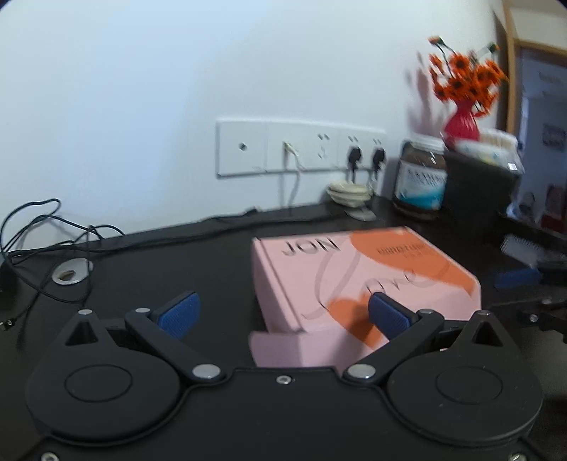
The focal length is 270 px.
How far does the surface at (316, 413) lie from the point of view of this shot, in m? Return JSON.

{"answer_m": 0.046}

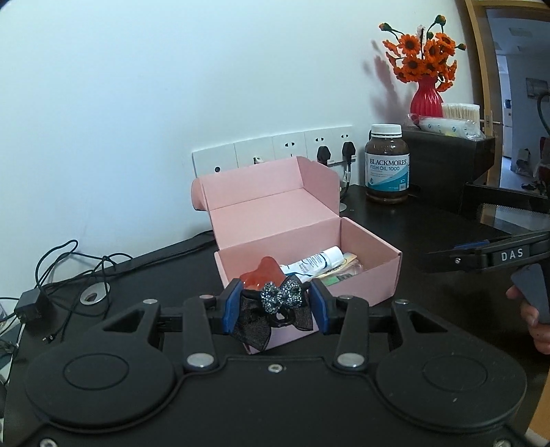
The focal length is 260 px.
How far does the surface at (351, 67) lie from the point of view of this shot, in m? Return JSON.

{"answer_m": 0.577}

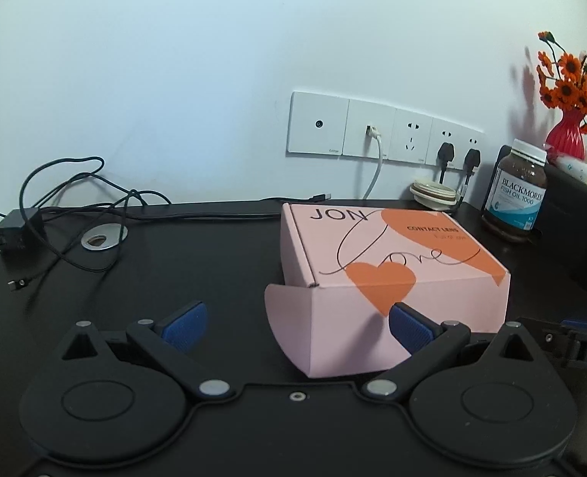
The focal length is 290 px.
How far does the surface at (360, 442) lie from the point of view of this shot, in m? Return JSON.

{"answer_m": 0.043}

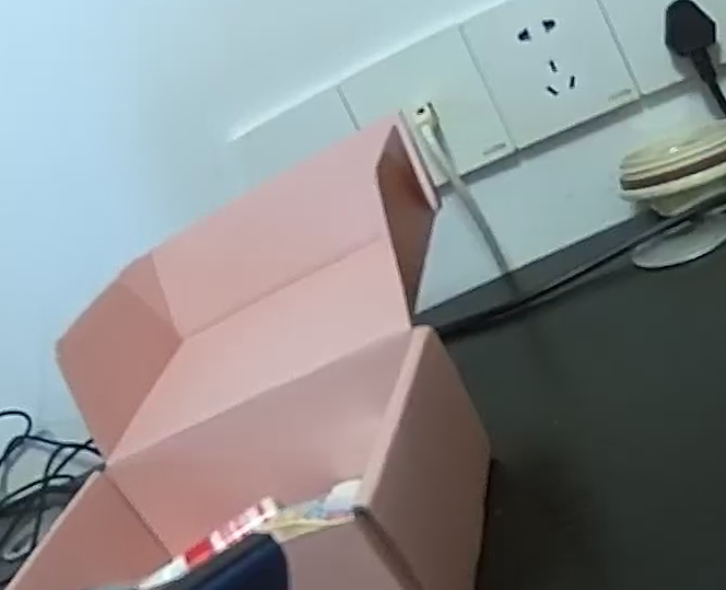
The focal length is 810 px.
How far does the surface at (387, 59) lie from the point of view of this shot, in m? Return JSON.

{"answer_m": 0.499}

